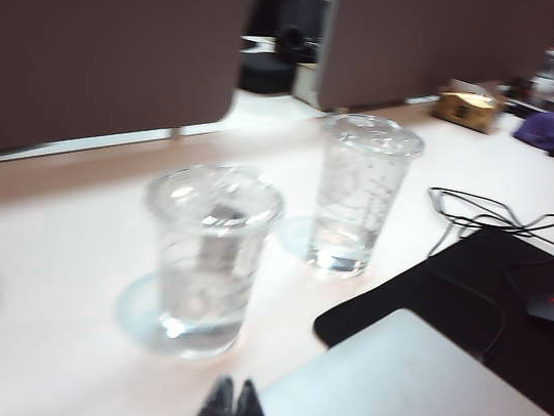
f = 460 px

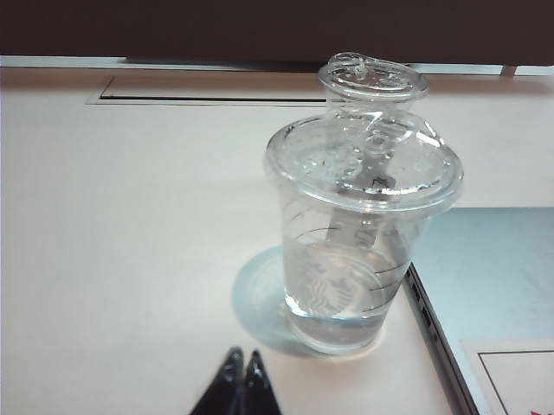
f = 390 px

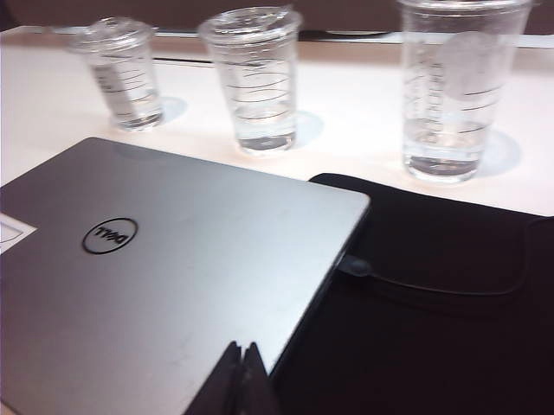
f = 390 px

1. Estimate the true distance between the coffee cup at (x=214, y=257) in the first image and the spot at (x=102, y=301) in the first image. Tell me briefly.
14.4 cm
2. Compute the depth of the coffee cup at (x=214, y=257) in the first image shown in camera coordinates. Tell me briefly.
Approximately 30.8 cm.
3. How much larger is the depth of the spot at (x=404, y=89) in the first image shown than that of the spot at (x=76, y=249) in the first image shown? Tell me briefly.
Around 64.7 cm, I think.
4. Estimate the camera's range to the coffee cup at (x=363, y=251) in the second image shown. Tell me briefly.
That's 18.3 cm.
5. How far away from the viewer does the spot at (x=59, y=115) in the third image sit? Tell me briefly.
The depth is 55.0 cm.
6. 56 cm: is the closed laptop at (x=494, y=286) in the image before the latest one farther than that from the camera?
Nope.
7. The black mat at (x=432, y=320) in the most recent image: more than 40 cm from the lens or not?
Nope.
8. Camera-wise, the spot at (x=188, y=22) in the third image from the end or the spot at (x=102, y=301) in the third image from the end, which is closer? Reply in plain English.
The spot at (x=102, y=301) in the third image from the end, by the look of it.
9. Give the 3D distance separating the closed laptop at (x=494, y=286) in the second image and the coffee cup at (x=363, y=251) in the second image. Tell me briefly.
I'd say 14.2 cm.
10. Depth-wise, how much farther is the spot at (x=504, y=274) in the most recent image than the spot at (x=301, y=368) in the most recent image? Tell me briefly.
About 4.0 cm further away.
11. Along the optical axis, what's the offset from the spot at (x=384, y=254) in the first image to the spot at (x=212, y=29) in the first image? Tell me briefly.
Something like 12.4 cm.
